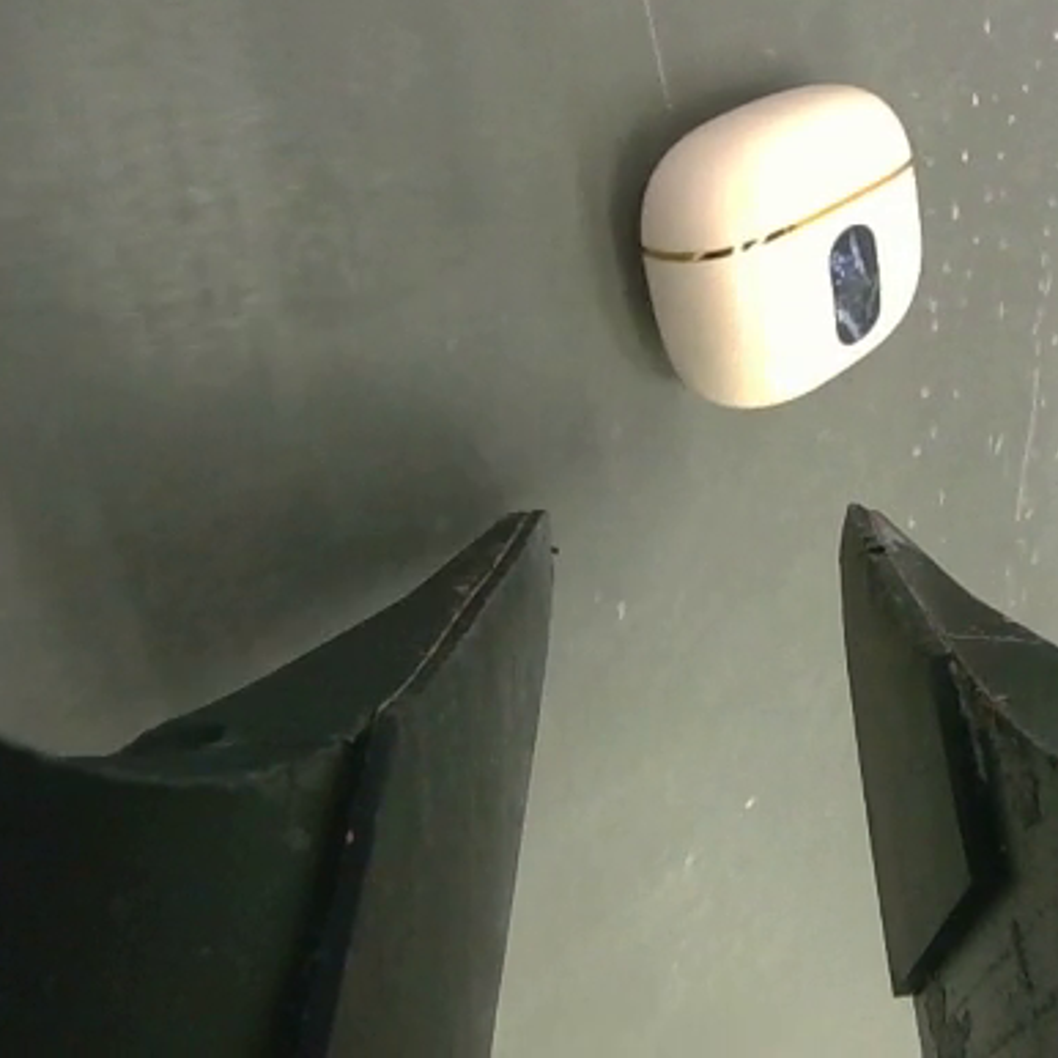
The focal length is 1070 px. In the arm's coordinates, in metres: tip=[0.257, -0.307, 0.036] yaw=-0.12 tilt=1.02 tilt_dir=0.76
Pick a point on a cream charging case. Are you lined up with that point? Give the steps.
Cream charging case: pixel (785, 209)
Going straight down, the gripper lands at: (585, 510)
Error right in the picture ~ 0.017 m
Error up in the picture ~ 0.045 m
Picture right, in the arm's axes = (cos(yaw), sin(yaw)) = (cos(-0.12), sin(-0.12)) = (0.993, -0.120)
Picture up, in the arm's axes = (-sin(yaw), cos(yaw)) = (0.120, 0.993)
Move = error right * picture right + error up * picture up = 0.017 * (0.993, -0.120) + 0.045 * (0.120, 0.993) = (0.022, 0.043) m
New position = tip + move = (0.257, -0.307) + (0.022, 0.043) = (0.279, -0.264) m
Length of the move = sqrt(0.022**2 + 0.043**2) = 0.048 m
Lined up (within 0.02 m)? 0.048 >= 0.02, so no
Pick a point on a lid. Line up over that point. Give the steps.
Lid: pixel (790, 154)
Going straight down, the gripper lands at: (585, 510)
Error right in the picture ~ 0.020 m
Error up in the picture ~ 0.053 m
Picture right, in the arm's axes = (cos(yaw), sin(yaw)) = (cos(-0.12), sin(-0.12)) = (0.993, -0.120)
Picture up, in the arm's axes = (-sin(yaw), cos(yaw)) = (0.120, 0.993)
Move = error right * picture right + error up * picture up = 0.020 * (0.993, -0.120) + 0.053 * (0.120, 0.993) = (0.026, 0.050) m
New position = tip + move = (0.257, -0.307) + (0.026, 0.050) = (0.283, -0.257) m
Length of the move = sqrt(0.026**2 + 0.050**2) = 0.056 m
Lined up before the move (within 0.02 m)? 0.056 >= 0.02, so no
